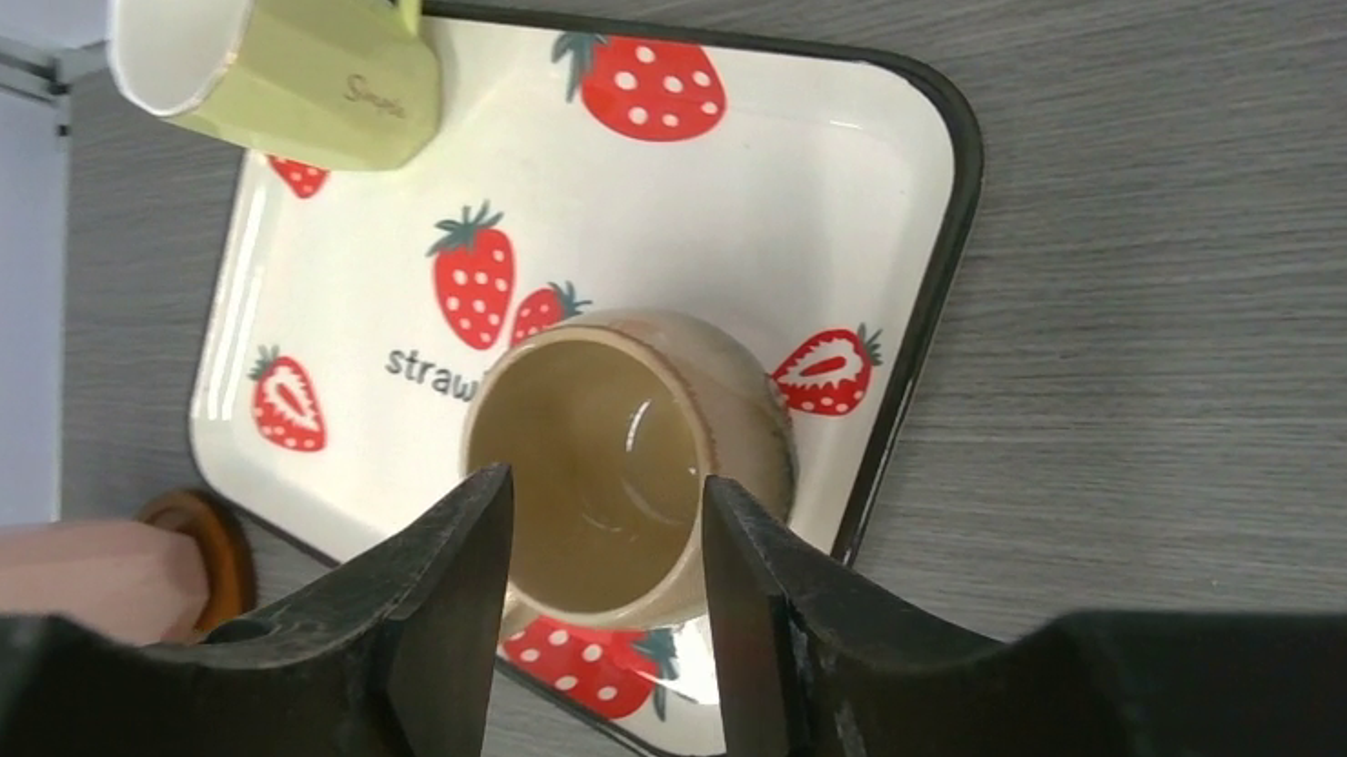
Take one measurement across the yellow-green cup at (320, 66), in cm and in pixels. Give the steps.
Actual size ≈ 12.4 cm
Opposite edges: (111, 66), (437, 66)
Size in pixels = 437 − 111 = 326 px
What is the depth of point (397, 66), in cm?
32.2
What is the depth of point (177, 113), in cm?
27.4
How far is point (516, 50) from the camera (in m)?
0.342
